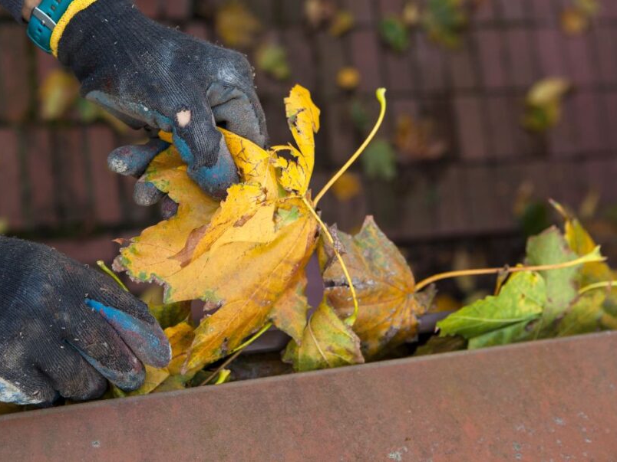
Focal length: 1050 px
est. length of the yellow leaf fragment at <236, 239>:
18 cm.
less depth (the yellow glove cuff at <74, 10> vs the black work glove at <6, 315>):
The black work glove.
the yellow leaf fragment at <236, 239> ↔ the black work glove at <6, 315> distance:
14 cm.
